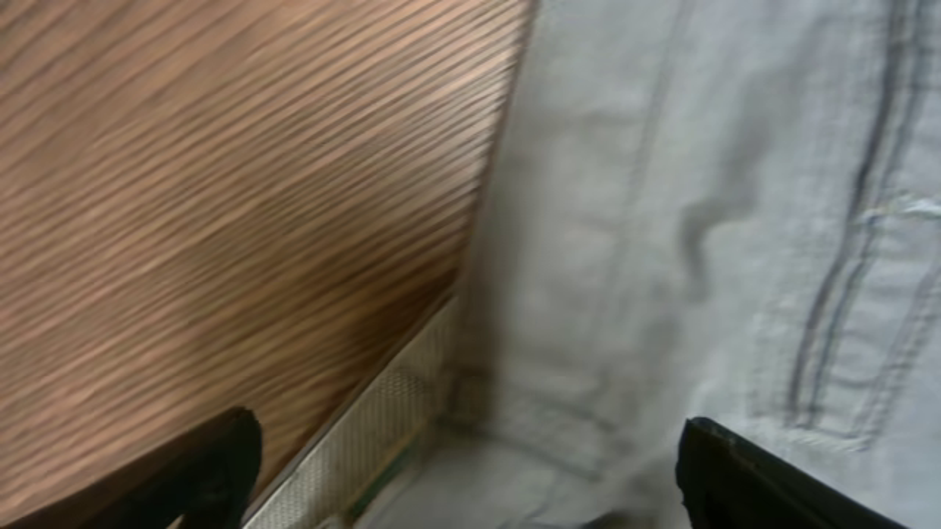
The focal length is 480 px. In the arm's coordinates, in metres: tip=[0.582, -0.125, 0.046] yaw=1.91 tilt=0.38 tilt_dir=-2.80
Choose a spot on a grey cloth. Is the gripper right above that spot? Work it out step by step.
Grey cloth: at (703, 281)
Spot straight below the gripper: (469, 365)
Gap right in the image ≈ 0.070 m
Gap up in the image ≈ 0.026 m
Image right, in the arm's axes = (cos(yaw), sin(yaw)) = (cos(1.91), sin(1.91)) = (-0.333, 0.943)
Image up, in the arm's axes = (-sin(yaw), cos(yaw)) = (-0.943, -0.333)
Move = gap right * image right + gap up * image up = 0.070 * (-0.333, 0.943) + 0.026 * (-0.943, -0.333) = (-0.048, 0.057) m
Target = tip + move = (0.582, -0.125) + (-0.048, 0.057) = (0.534, -0.068) m
Length of the move = sqrt((-0.048)^2 + 0.057^2) = 0.075 m
Lined up (within 0.02 m)? 0.075 >= 0.02, so no
